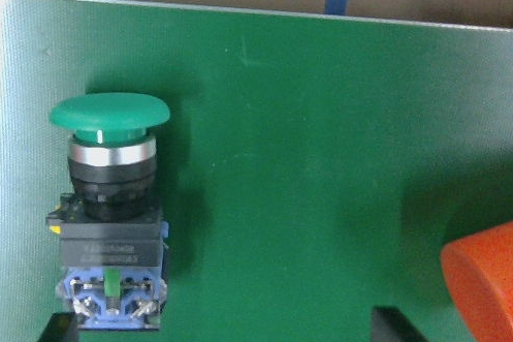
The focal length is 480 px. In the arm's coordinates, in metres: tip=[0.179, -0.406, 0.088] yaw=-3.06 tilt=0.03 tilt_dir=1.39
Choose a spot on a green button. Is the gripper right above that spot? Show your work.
Green button: pixel (99, 118)
Where the gripper would land: (217, 287)
Gap right in the picture ≈ -0.037 m
Gap up in the picture ≈ 0.068 m
Picture right, in the arm's axes = (cos(yaw), sin(yaw)) = (cos(-3.06), sin(-3.06)) = (-0.997, -0.082)
Picture up, in the arm's axes = (-sin(yaw), cos(yaw)) = (0.082, -0.997)
Move = gap right × picture right + gap up × picture up = -0.037 × (-0.997, -0.082) + 0.068 × (0.082, -0.997) = (0.042, -0.065) m
Goal = tip + move = (0.179, -0.406) + (0.042, -0.065) = (0.221, -0.471) m
Length of the move = √(0.042² + (-0.065)²) = 0.077 m
Lined up (within 0.02 m)? 0.077 ≥ 0.02, so no
